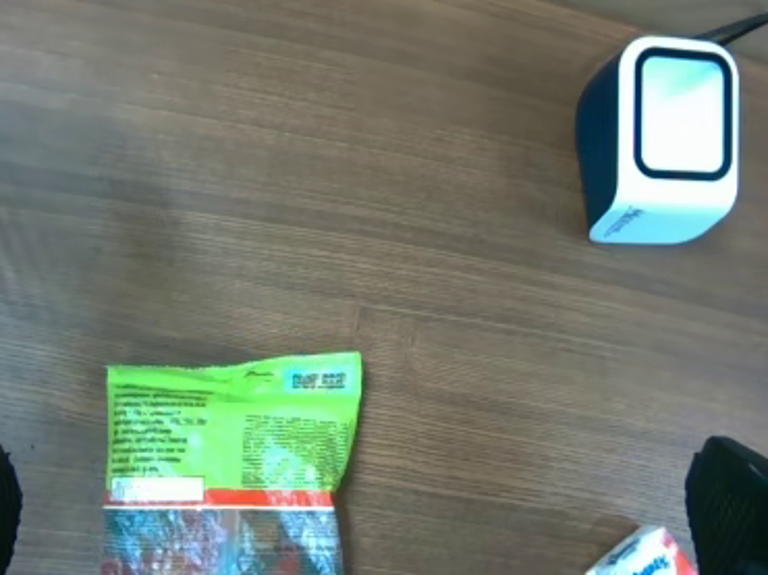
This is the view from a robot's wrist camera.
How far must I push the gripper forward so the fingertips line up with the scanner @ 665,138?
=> 34.3 centimeters
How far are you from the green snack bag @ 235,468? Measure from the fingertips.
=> 28.2 centimeters
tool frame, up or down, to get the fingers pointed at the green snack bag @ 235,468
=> down
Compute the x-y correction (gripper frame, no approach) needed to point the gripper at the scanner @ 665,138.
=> right by 19.9 centimeters, down by 5.9 centimeters
